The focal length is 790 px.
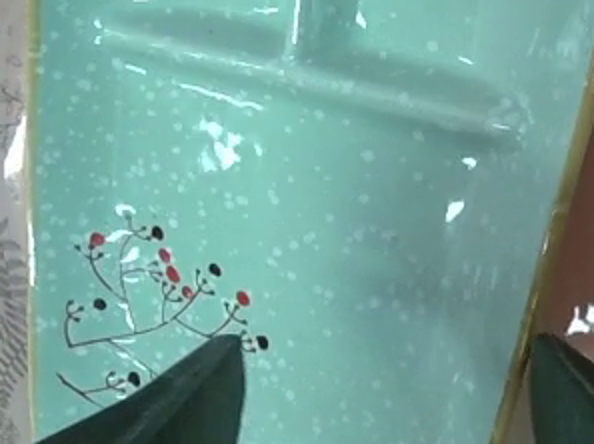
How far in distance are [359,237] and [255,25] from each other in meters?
0.053

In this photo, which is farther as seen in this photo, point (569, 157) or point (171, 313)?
point (171, 313)

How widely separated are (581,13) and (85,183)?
0.444 feet

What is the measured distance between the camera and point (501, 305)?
155 millimetres

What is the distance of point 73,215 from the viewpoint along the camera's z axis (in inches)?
8.57

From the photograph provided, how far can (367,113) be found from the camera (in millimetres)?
168

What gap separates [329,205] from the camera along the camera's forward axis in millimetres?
182

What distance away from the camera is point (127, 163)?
20.8 cm

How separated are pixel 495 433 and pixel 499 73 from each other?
0.073 meters

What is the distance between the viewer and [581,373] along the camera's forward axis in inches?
4.48

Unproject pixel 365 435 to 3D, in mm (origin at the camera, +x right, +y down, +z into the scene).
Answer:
(17, 52, 188)

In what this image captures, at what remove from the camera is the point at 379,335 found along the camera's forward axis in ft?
0.600

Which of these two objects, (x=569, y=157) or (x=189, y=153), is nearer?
(x=569, y=157)

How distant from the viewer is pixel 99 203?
216 mm

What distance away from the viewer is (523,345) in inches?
5.94

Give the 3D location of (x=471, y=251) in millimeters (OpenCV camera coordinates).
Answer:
(37, 6, 162)

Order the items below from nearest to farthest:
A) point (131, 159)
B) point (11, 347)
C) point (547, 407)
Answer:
point (547, 407)
point (131, 159)
point (11, 347)

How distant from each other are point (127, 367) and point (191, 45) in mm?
96

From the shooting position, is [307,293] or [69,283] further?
[69,283]

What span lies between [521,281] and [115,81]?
11.0 cm

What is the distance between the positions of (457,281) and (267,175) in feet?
0.173

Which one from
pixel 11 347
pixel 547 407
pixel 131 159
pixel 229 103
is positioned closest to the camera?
pixel 547 407

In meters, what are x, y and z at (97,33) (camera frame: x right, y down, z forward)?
(-0.047, -0.045, 0.197)
